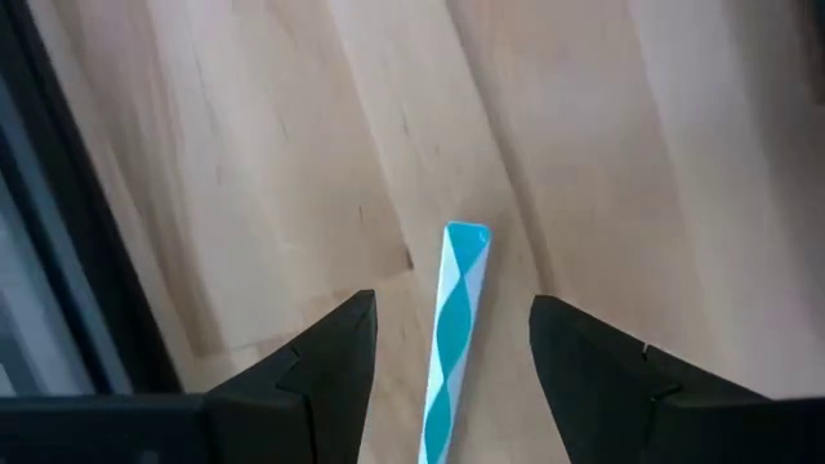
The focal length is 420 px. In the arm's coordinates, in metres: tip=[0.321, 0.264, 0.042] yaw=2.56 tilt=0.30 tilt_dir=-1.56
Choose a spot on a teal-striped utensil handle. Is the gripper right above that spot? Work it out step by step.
Teal-striped utensil handle: pixel (454, 338)
Spot straight below the gripper: (460, 291)
Gap right in the image: about -0.002 m
Gap up in the image: about -0.016 m
Image right, in the arm's axes = (cos(yaw), sin(yaw)) = (cos(2.56), sin(2.56)) = (-0.836, 0.549)
Image up, in the arm's axes = (-sin(yaw), cos(yaw)) = (-0.549, -0.836)
Move = gap right * image right + gap up * image up = -0.002 * (-0.836, 0.549) + (-0.016) * (-0.549, -0.836) = (0.010, 0.012) m
Goal = tip + move = (0.321, 0.264) + (0.010, 0.012) = (0.331, 0.276) m
Length of the move = sqrt(0.010^2 + 0.012^2) = 0.016 m
Lined up (within 0.02 m)? 0.016 < 0.02, so yes
